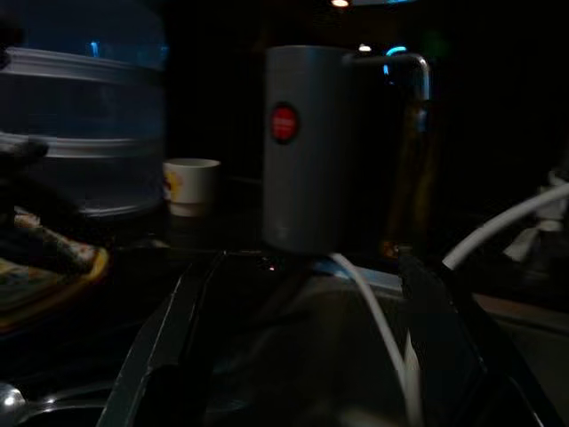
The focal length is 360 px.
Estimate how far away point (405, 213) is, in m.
0.449
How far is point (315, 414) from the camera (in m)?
0.443
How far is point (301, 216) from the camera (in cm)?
43.6
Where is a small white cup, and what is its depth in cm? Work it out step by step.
Location: (190, 178)
Edge pixels: (164, 187), (215, 187)
Size in pixels = 215 - 164 = 51 px
Actual size ~ 7.7 cm
Distance from the camera = focal length * actual size / size in pixels = 360 * 7.7 / 51 = 54.4 cm
